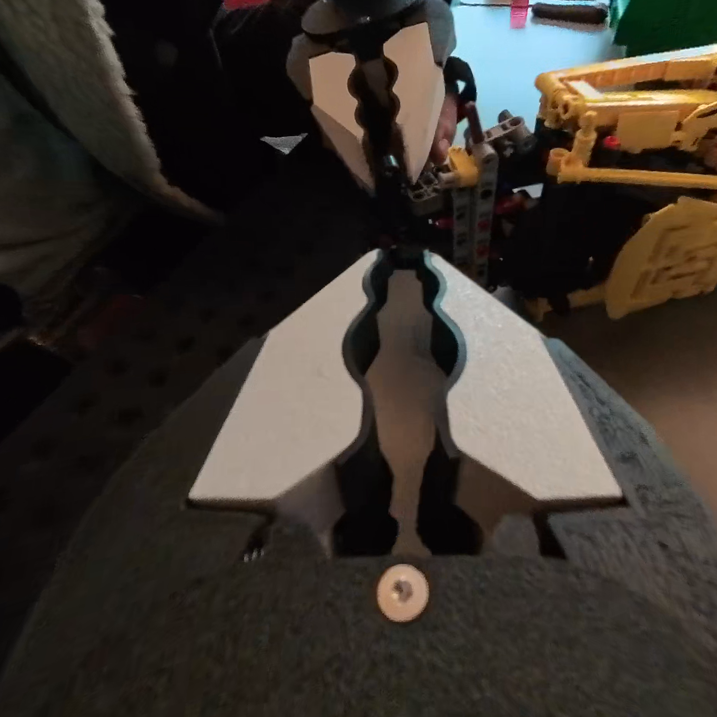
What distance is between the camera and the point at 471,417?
0.252 ft

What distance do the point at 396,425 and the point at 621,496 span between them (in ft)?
0.486

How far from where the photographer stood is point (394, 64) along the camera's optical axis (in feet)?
0.625

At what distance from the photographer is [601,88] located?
0.501 feet

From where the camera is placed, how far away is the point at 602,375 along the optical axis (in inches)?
8.09

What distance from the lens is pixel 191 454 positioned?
0.252 feet

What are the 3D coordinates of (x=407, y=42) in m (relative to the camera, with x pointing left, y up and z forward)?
(-0.025, 0.162, 0.194)

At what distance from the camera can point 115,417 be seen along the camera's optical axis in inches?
8.31

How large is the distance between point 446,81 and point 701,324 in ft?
0.632

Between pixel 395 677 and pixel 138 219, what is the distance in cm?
38.5

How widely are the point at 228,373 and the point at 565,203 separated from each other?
142 mm

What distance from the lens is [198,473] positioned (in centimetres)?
7.4

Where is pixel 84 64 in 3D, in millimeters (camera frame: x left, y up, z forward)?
(144, 158, 224)

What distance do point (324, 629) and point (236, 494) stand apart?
25 mm

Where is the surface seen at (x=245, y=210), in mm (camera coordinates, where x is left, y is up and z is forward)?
(78, 107, 297)

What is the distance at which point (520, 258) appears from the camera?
0.185 metres

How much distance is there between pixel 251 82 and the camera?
0.330 meters
